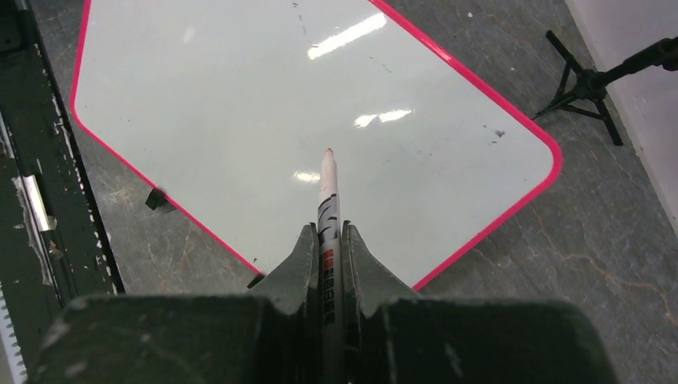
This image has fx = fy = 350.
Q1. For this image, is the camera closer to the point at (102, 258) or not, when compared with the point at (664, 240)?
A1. yes

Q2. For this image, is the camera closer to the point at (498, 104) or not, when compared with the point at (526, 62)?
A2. yes

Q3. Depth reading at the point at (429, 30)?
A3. 19.0 in

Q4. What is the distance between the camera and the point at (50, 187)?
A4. 16.2 in

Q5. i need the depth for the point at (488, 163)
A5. 10.3 in

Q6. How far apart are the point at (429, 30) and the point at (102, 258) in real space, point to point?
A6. 20.3 in

